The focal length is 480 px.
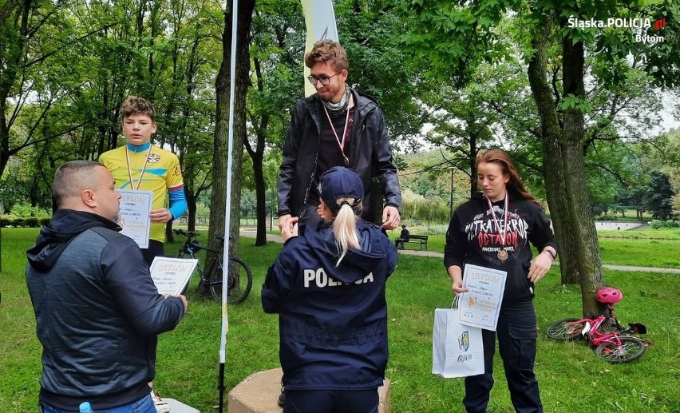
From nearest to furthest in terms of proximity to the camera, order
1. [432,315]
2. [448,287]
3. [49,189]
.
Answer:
[432,315] → [448,287] → [49,189]

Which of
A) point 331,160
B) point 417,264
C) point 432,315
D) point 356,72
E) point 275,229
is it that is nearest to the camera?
point 331,160

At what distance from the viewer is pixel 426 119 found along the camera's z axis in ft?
69.2

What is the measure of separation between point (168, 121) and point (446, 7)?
1222 centimetres

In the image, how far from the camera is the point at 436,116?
2142 cm

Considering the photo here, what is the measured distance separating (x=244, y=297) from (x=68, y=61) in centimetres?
1018

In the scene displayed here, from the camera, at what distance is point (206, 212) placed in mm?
76312

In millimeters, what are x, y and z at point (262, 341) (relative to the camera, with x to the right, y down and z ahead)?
(-931, 1614, 5742)

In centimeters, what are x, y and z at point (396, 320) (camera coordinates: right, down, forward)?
(83, 168, 706)

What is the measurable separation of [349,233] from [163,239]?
1.83m

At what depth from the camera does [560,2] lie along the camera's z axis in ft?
18.7

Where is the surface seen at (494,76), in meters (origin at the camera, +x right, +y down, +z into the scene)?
(6.23, -5.25, 19.38)

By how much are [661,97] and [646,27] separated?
1432 cm

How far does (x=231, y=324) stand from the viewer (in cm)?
650

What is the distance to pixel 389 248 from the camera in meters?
2.24

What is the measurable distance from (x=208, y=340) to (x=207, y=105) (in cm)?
1648

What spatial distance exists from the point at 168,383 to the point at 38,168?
21.1m

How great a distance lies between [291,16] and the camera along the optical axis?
13586 millimetres

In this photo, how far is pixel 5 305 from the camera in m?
7.59

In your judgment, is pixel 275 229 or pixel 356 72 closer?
pixel 356 72

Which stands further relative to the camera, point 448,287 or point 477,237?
point 448,287

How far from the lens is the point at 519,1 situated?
19.5 ft

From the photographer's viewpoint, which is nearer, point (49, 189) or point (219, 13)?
point (219, 13)
